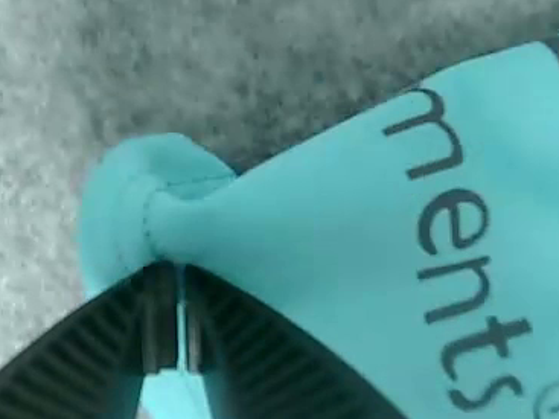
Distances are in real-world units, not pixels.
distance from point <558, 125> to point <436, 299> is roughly 35 mm
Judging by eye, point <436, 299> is 124 mm from the camera.
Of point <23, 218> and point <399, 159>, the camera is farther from point <23, 218>.
